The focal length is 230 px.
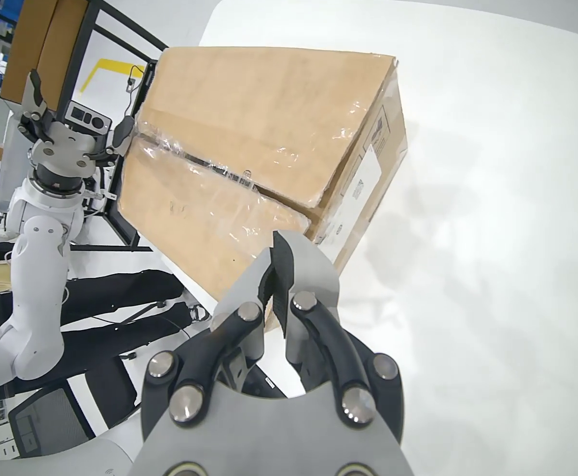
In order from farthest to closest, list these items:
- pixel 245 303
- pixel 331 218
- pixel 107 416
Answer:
pixel 107 416 → pixel 331 218 → pixel 245 303

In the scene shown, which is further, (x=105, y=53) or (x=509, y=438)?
(x=105, y=53)

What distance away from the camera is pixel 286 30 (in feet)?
1.288

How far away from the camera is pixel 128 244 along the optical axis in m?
0.885

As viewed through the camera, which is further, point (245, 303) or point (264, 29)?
point (264, 29)

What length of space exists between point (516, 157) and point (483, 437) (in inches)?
12.58

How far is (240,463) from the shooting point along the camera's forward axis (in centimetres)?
4.9

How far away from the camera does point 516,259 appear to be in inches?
9.68

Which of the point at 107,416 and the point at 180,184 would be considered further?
the point at 107,416

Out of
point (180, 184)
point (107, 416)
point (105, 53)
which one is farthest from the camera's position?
point (105, 53)

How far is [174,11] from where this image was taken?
1.307 m

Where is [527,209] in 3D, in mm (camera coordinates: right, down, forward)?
(257, -30, 241)

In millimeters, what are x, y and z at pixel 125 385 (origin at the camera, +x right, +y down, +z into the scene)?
(-698, 634, 976)

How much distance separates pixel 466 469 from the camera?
261mm

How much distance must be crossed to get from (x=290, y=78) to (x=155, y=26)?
1.943 m

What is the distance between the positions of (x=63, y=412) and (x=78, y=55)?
4.847 feet

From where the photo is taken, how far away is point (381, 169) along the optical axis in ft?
0.822

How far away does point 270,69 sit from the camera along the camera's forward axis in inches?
8.05

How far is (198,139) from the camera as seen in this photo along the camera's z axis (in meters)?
0.243

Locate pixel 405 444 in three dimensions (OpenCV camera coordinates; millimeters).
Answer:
(148, 265, 294)

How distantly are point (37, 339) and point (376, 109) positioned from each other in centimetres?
64.2

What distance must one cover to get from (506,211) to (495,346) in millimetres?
150

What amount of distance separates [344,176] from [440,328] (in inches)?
9.01
